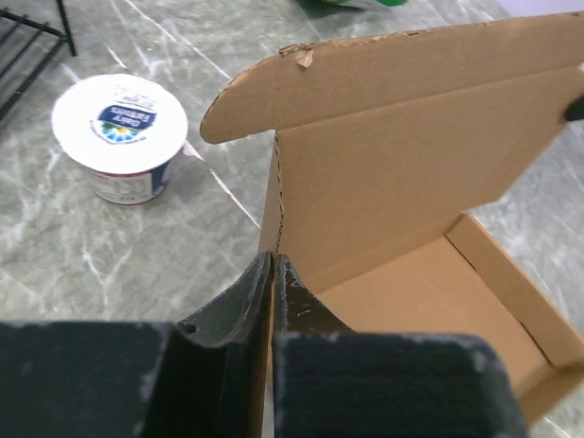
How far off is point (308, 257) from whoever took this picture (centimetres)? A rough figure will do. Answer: Estimated at 22 centimeters.
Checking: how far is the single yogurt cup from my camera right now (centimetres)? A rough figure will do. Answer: The camera is 21 centimeters from the single yogurt cup.
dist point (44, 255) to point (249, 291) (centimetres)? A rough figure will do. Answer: It comes to 19 centimeters.
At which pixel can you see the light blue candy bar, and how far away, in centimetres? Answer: I can't find the light blue candy bar in this picture.
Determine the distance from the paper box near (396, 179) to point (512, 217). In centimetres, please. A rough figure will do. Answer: roughly 25 centimeters
